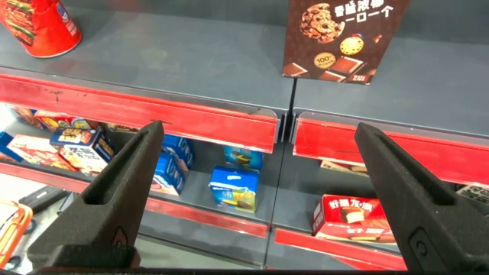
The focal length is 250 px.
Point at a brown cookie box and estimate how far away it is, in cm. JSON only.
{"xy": [341, 38], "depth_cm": 22.1}
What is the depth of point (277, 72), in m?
0.278
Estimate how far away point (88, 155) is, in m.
0.593
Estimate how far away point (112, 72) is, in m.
0.295
